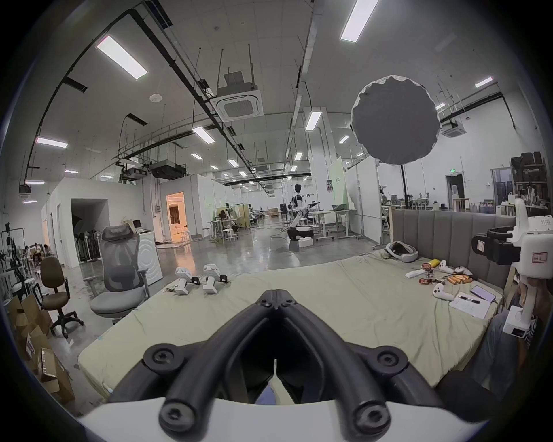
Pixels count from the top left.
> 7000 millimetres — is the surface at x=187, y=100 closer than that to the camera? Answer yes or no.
yes
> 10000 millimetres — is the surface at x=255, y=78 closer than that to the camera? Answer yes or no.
yes
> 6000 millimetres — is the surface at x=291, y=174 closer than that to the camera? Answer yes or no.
no
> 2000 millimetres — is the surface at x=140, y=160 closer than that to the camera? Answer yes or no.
no
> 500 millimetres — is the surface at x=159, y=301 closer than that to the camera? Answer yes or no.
no
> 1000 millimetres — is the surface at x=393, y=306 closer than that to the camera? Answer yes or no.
yes
